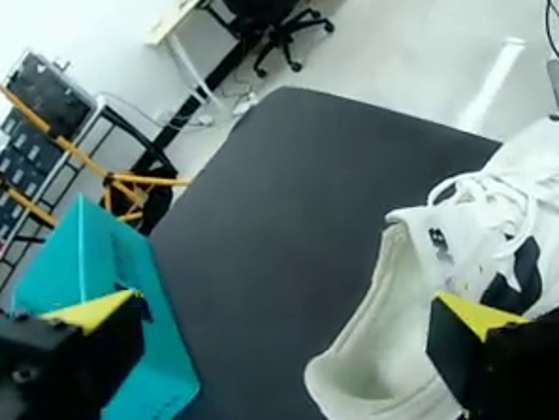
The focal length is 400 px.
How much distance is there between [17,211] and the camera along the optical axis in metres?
2.455

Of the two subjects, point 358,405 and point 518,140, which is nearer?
point 358,405

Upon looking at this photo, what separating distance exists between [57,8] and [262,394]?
3053 millimetres

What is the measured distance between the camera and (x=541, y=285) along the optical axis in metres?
0.228

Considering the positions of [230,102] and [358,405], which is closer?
[358,405]

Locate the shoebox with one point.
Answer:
(149, 366)

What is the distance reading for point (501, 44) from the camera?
140.0 cm

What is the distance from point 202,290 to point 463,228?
40.3cm

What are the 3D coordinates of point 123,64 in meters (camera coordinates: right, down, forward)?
(-1.224, -1.100, 2.767)

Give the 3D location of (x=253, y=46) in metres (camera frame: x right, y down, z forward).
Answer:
(-0.225, -1.382, 3.157)

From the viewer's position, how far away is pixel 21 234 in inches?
105.21

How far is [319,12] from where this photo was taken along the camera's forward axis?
8.964 feet

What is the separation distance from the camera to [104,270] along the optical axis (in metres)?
0.499

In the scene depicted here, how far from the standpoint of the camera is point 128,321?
0.096 m

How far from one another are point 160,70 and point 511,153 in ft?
10.152

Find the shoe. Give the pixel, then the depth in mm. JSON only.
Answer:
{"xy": [479, 264], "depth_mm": 213}

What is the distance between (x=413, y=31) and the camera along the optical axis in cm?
186.4

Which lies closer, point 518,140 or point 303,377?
point 518,140

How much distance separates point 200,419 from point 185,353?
0.096m
